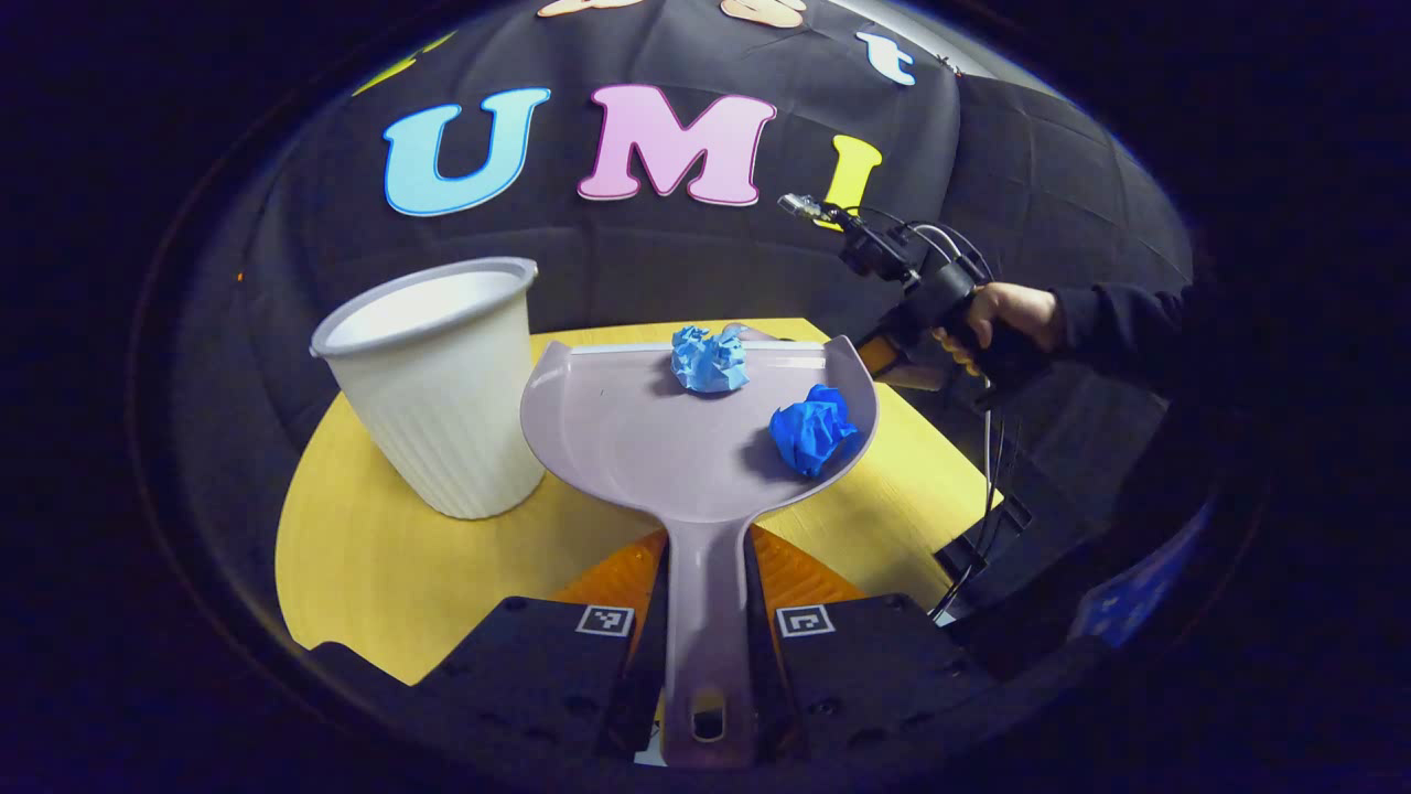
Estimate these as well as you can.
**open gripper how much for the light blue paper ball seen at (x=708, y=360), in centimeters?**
Around 3.9 cm

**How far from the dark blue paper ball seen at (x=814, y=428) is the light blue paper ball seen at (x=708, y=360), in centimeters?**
Around 7.0 cm

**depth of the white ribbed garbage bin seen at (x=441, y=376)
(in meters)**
Around 0.154 m

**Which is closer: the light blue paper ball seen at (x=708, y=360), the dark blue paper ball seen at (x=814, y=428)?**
The dark blue paper ball

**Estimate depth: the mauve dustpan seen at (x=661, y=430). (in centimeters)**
Around 17.8 cm

